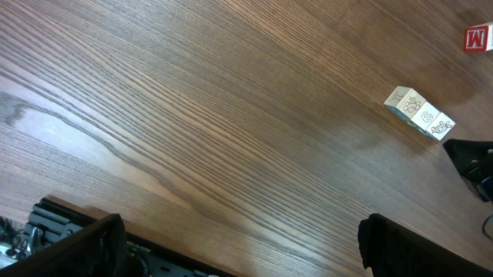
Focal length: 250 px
Q1. To get my fingers lined up with the red-rimmed cube, which way and how far do I move sideways?
A1. Right: 0.294 m.

Q2. Determine the axial distance between the fingertips and the red-rimmed cube.
A2. 0.267 m.

